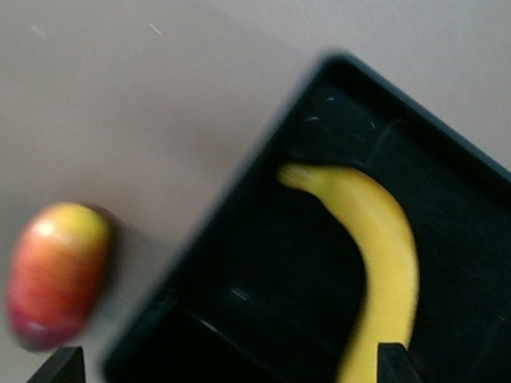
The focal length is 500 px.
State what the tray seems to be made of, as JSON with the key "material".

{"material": "plastic"}

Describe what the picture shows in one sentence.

A yellow banana lies in a black tray, with a red and yellow mango-like fruit on the pale surface beside it and the tips of a dark gripper at the bottom edge.

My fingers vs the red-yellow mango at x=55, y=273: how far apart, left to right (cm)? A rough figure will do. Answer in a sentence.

My estimate is 14cm left.

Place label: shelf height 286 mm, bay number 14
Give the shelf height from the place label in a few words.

286 mm

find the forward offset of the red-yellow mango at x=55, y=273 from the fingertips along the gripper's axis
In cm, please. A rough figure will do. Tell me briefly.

Approximately 18cm.

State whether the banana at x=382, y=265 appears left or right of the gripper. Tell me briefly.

Hmm, right.

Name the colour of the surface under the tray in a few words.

Pale greyish beige

